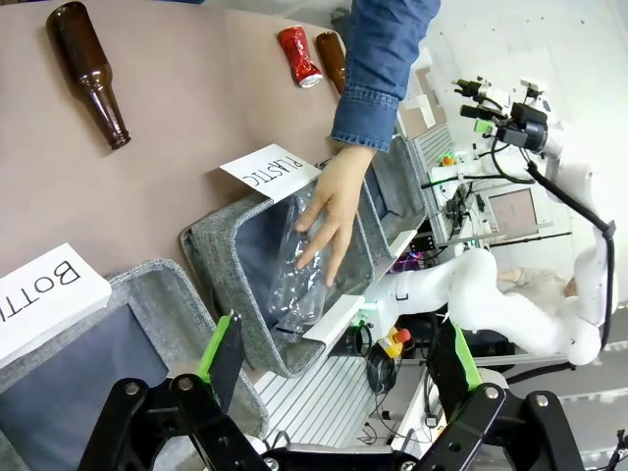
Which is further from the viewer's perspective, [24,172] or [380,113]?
[380,113]

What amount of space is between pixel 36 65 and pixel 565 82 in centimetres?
352.4

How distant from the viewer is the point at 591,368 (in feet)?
7.455

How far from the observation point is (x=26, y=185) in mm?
276

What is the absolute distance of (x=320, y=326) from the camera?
52.4 centimetres

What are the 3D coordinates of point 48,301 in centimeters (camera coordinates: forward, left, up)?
(23.2, 21.8, -5.0)

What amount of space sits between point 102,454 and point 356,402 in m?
0.987

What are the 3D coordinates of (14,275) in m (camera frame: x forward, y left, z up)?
(0.241, 0.274, -0.032)

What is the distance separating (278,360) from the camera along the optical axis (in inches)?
16.21

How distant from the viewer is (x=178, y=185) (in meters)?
0.436

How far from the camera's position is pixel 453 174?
6.016 feet

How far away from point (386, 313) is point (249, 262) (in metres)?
0.521

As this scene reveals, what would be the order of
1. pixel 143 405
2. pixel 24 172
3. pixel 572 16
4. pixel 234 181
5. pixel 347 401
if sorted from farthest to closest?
1. pixel 572 16
2. pixel 347 401
3. pixel 234 181
4. pixel 24 172
5. pixel 143 405

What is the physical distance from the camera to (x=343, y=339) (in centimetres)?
85.7

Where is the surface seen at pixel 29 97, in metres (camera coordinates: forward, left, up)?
(0.276, 0.311, 0.156)

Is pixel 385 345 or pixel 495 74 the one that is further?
pixel 495 74

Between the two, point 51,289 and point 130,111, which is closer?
point 51,289

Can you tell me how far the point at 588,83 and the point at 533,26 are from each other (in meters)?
0.707

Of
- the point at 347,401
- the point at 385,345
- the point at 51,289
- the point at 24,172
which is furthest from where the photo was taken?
the point at 385,345

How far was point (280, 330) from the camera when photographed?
521 mm

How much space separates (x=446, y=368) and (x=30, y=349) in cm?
29.3

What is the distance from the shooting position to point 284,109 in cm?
64.1

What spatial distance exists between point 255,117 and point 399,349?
0.801m
